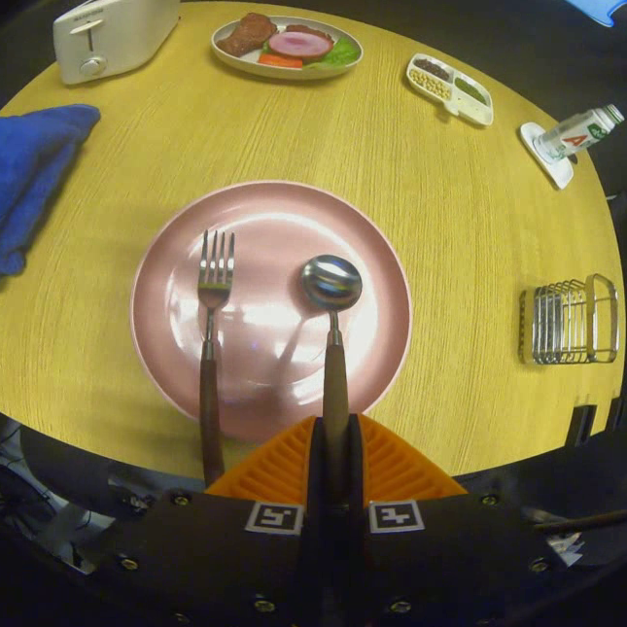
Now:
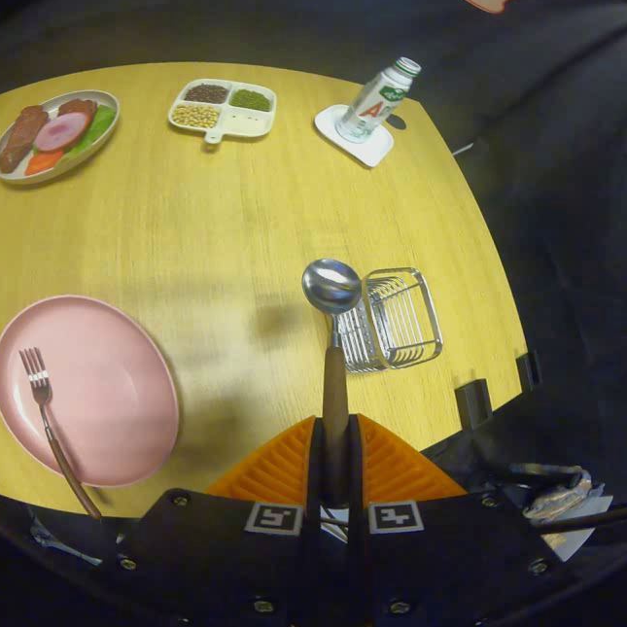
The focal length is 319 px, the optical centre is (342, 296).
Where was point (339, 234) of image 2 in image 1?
[536, 237]
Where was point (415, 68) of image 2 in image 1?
[620, 117]
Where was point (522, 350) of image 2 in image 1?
[617, 393]
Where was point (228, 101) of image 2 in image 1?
[454, 84]
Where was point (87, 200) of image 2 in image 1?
[327, 113]
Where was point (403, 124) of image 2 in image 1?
[576, 160]
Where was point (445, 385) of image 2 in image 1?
[571, 400]
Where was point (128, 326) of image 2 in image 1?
[372, 244]
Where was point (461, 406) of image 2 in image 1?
[573, 424]
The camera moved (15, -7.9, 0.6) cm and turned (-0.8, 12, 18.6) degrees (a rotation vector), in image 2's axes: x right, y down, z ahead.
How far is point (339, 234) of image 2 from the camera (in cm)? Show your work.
Same point in image 1: (536, 237)
Lens distortion: too large to triangulate
Estimated depth ~ 42.5 cm
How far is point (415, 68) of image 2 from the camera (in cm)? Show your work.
Same point in image 1: (620, 117)
Lens distortion: too large to triangulate
Estimated depth ~ 34.4 cm
